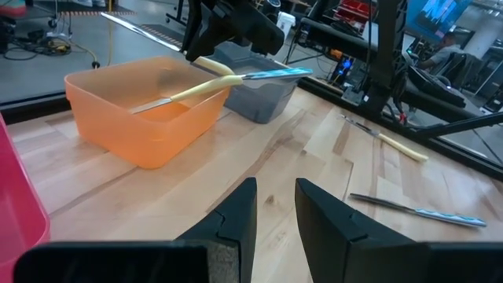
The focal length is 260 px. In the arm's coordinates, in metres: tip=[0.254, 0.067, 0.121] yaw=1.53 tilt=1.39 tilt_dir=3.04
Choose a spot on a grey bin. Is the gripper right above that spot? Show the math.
Grey bin: at (259, 101)
Going straight down, the gripper lands: below the picture
Offset right in the picture ≈ 0.026 m
Offset up in the picture ≈ 0.335 m
Picture right, in the arm's axes = (cos(yaw), sin(yaw)) = (cos(1.53), sin(1.53)) = (0.041, 0.999)
Picture up, in the arm's axes = (-sin(yaw), cos(yaw)) = (-0.999, 0.041)
Move = offset right × picture right + offset up × picture up = 0.026 × (0.041, 0.999) + 0.335 × (-0.999, 0.041) = (-0.334, 0.040) m
Target = tip + move = (0.254, 0.067) + (-0.334, 0.040) = (-0.080, 0.107) m
Distance to move = √((-0.334)² + 0.040²) = 0.336 m
Lined up (within 0.02 m)? 0.336 ≥ 0.02, so no
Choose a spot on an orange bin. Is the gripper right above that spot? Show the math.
Orange bin: at (147, 136)
Going straight down, the gripper lands: below the picture
Offset right in the picture ≈ -0.095 m
Offset up in the picture ≈ 0.136 m
Picture right, in the arm's axes = (cos(yaw), sin(yaw)) = (cos(1.53), sin(1.53)) = (0.041, 0.999)
Picture up, in the arm's axes = (-sin(yaw), cos(yaw)) = (-0.999, 0.041)
Move = offset right × picture right + offset up × picture up = -0.095 × (0.041, 0.999) + 0.136 × (-0.999, 0.041) = (-0.140, -0.089) m
Target = tip + move = (0.254, 0.067) + (-0.140, -0.089) = (0.114, -0.022) m
Distance to move = √((-0.140)² + (-0.089)²) = 0.166 m
Lined up (within 0.02 m)? 0.166 ≥ 0.02, so no
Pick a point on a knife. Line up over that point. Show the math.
Knife: at (458, 219)
Going straight down, the gripper lands: below the picture
Offset right in the picture ≈ 0.360 m
Offset up in the picture ≈ 0.192 m
Picture right, in the arm's axes = (cos(yaw), sin(yaw)) = (cos(1.53), sin(1.53)) = (0.041, 0.999)
Picture up, in the arm's axes = (-sin(yaw), cos(yaw)) = (-0.999, 0.041)
Move = offset right × picture right + offset up × picture up = 0.360 × (0.041, 0.999) + 0.192 × (-0.999, 0.041) = (-0.177, 0.368) m
Target = tip + move = (0.254, 0.067) + (-0.177, 0.368) = (0.077, 0.435) m
Distance to move = √((-0.177)² + 0.368²) = 0.408 m
Lined up to begin with (within 0.02 m)? 0.408 ≥ 0.02, so no
